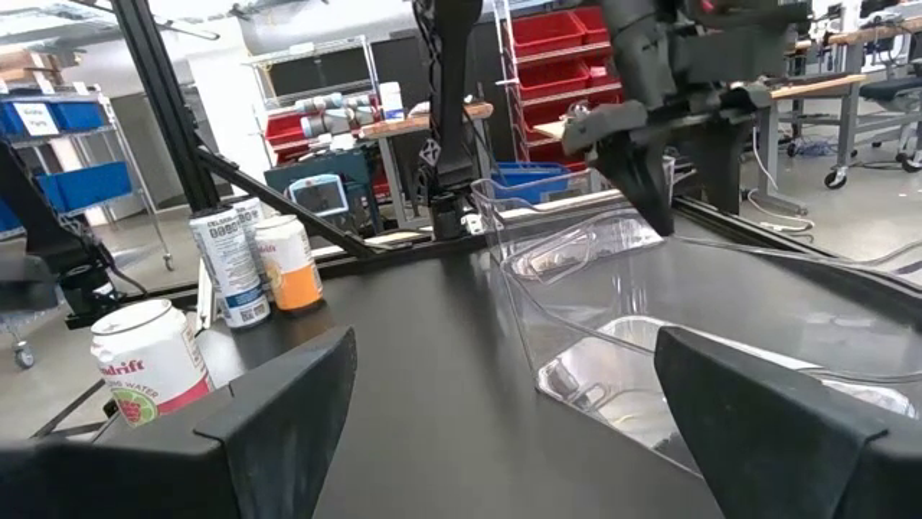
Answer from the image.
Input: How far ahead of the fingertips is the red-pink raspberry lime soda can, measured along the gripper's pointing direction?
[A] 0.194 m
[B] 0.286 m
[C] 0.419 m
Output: A
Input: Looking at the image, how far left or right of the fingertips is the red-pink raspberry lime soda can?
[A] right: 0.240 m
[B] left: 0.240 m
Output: B
